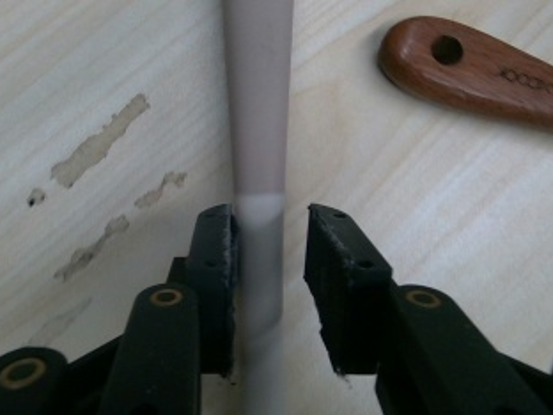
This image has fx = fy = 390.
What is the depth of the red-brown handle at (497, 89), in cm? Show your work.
True size ~ 2.0 cm
Edge pixels: (491, 115), (510, 46)
Apparent size = sqrt((510 - 491)**2 + (115 - 46)**2) = 72 px
Depth = focal length * true size / apparent size = 390 * 2.0 / 72 = 10.8 cm
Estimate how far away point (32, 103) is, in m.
0.122
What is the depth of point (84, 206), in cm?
12.2
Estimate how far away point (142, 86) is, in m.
0.123
